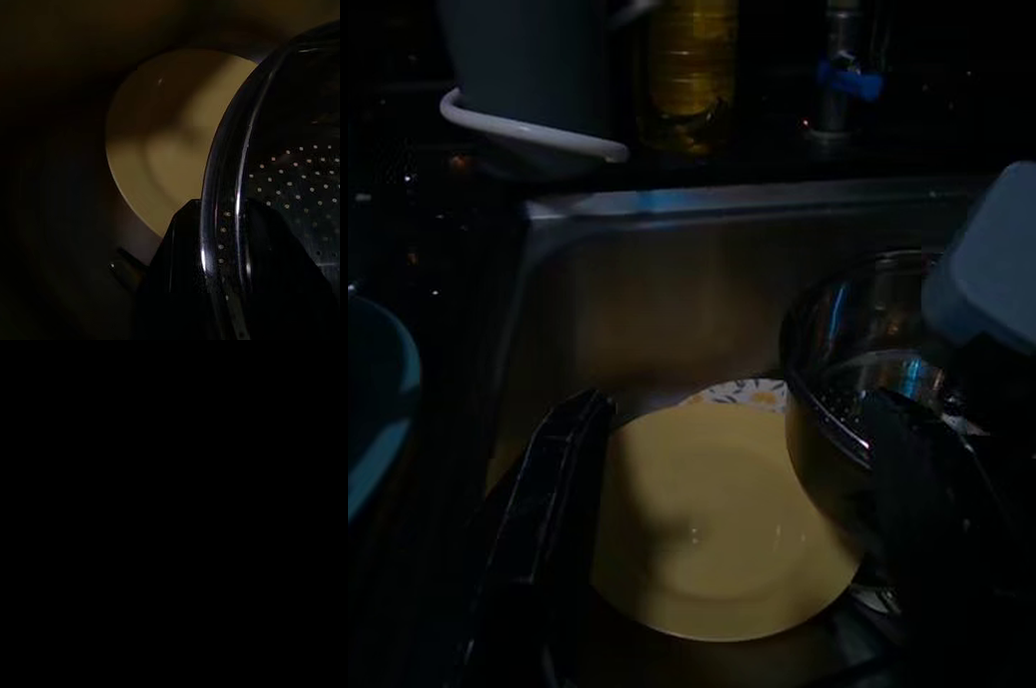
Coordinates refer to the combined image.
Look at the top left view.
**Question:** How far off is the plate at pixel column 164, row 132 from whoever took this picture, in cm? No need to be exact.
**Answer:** 30 cm

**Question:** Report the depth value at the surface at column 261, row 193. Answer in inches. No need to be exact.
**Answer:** 6 in

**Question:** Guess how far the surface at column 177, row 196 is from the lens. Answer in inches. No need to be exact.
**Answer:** 11 in

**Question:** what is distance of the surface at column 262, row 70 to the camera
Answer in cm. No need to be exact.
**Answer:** 10 cm

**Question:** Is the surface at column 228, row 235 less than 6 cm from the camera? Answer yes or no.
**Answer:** no

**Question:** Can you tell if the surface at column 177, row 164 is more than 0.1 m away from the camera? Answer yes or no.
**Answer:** yes

